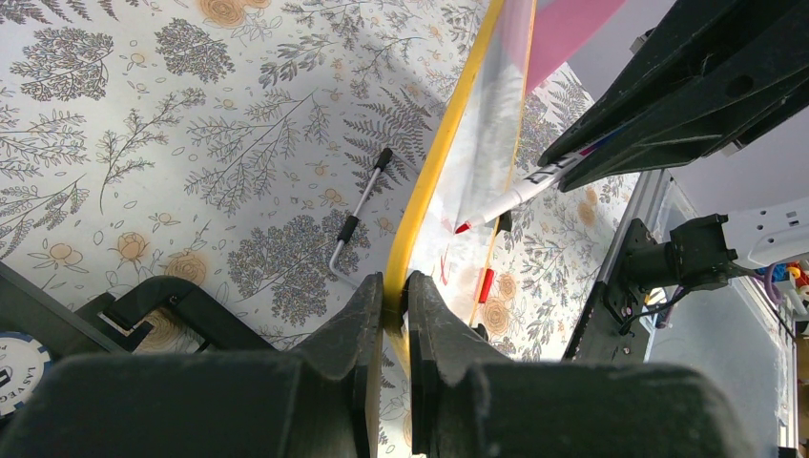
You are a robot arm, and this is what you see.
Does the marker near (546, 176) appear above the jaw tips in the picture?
Yes

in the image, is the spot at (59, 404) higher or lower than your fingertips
Lower

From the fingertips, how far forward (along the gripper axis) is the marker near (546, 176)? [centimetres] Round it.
7 centimetres

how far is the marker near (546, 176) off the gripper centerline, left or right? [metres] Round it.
Right: 0.07 metres

